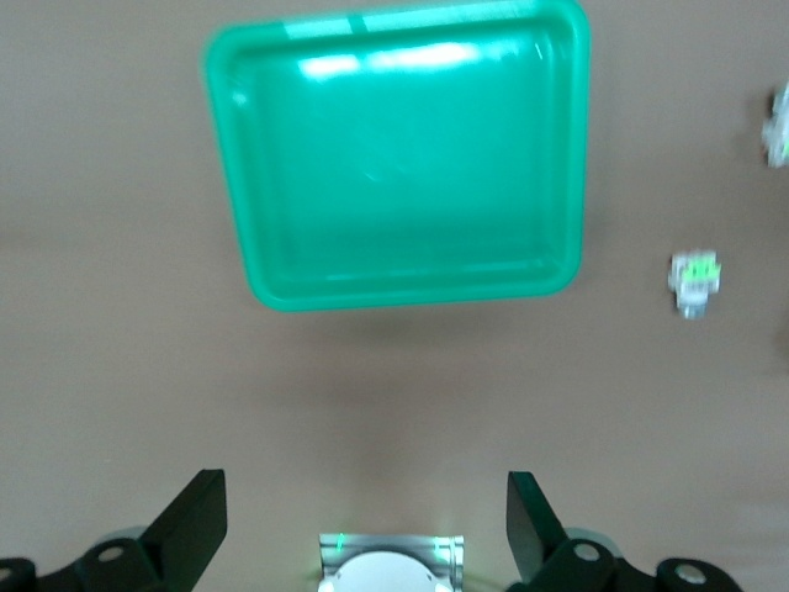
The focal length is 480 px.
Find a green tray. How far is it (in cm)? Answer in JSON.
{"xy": [403, 144], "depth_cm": 46.0}
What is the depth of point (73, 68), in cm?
44.9
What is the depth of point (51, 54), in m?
0.445
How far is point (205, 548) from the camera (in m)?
0.135
